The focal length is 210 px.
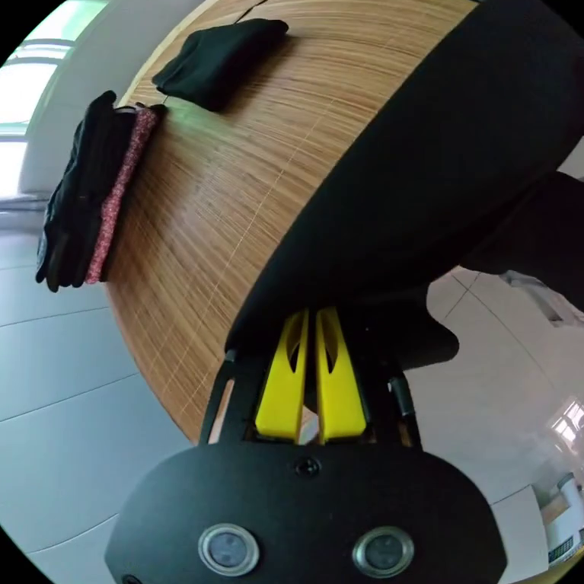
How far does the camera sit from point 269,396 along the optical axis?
2.72 inches

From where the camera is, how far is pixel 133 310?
0.485 meters

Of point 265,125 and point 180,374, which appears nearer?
point 265,125

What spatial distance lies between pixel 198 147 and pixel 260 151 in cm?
17.3

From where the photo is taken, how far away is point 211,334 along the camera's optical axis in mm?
368

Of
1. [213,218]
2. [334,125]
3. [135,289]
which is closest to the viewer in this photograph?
[334,125]

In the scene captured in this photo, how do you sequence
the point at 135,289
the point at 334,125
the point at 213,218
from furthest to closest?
the point at 135,289, the point at 213,218, the point at 334,125

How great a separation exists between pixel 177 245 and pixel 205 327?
176 mm

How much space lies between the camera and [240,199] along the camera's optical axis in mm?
321

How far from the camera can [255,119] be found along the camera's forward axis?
29.7cm

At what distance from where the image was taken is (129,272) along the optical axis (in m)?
0.501

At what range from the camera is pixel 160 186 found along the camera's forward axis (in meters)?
0.426

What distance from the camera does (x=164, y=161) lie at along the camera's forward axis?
0.418m

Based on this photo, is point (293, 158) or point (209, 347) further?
point (209, 347)

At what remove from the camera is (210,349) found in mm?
371

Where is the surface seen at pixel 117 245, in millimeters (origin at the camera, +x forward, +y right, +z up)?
(541, -550, 150)

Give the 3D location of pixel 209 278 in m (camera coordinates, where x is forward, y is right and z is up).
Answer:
(0.359, -0.143, 0.025)

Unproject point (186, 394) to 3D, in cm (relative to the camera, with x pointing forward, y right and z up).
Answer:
(40.0, -23.0, -21.6)

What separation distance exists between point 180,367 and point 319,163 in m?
0.457

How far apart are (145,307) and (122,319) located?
143 mm

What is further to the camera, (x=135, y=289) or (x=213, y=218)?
(x=135, y=289)

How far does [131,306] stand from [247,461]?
2.024 ft

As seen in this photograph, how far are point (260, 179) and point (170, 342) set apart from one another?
37.2 centimetres
